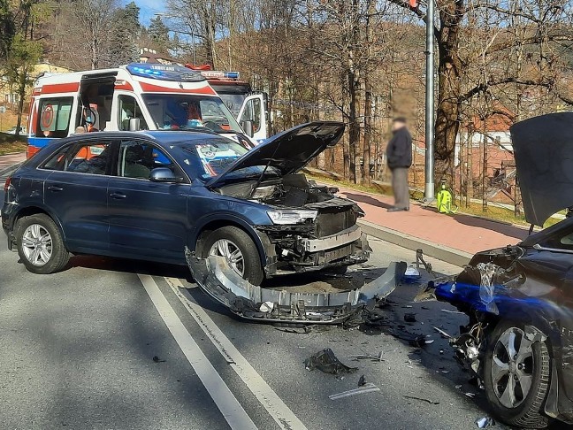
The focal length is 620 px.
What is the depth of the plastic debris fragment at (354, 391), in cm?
444.7
